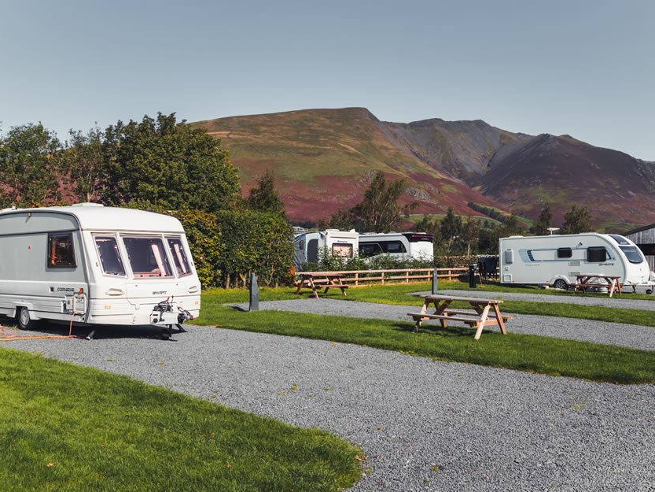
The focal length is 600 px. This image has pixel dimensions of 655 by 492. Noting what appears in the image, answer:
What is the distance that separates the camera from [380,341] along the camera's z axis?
33.1 ft

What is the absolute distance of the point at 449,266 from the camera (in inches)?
1251

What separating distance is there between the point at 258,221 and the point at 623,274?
14229 mm

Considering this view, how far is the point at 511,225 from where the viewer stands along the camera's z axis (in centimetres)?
6362

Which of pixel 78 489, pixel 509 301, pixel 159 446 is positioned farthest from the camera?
pixel 509 301

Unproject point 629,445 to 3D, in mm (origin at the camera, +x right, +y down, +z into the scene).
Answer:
(2504, 1650, 4897)

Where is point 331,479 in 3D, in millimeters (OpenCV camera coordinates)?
(28, 1628, 4168)

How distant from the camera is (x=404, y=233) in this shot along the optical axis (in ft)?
98.9

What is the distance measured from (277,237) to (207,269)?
127 inches

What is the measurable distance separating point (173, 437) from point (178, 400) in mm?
1255

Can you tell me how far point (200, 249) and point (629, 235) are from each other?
2636 cm

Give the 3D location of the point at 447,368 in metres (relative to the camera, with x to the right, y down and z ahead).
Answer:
(1.64, 1.68, 8.17)

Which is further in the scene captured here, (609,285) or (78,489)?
(609,285)

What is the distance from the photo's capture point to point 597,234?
24290 millimetres

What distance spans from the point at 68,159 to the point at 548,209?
48.7 meters

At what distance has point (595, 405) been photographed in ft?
20.4

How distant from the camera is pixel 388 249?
30.8 m

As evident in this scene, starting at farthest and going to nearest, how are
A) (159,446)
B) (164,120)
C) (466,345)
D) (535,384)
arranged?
(164,120)
(466,345)
(535,384)
(159,446)

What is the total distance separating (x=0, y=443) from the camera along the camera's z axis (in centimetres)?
471

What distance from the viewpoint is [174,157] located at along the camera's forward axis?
153ft

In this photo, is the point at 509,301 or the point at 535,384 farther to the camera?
the point at 509,301

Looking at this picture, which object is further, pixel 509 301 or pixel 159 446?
pixel 509 301

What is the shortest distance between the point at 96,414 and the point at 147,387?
115 cm
